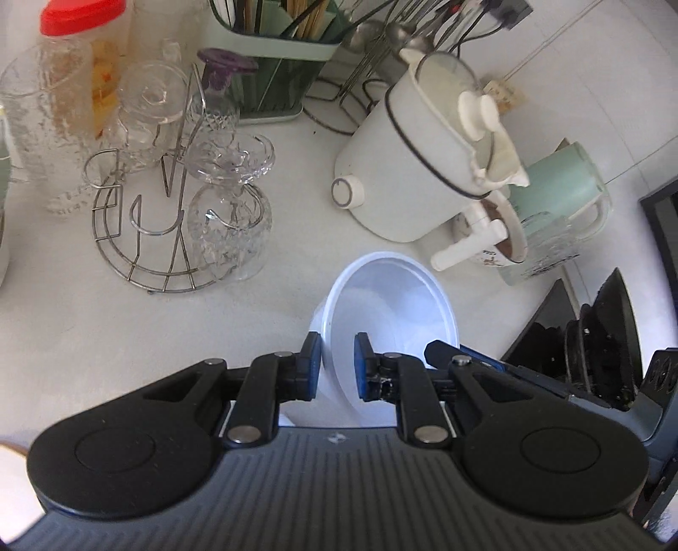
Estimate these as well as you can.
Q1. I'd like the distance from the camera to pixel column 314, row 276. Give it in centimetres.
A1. about 33.9 cm

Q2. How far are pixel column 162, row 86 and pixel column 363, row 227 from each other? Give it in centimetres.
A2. about 28.8 cm

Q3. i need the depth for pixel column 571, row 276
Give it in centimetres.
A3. about 74.0 cm

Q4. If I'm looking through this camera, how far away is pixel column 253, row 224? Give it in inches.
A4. about 8.9 in

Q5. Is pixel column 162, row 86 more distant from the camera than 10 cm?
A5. yes

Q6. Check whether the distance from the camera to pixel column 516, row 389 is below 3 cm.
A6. no

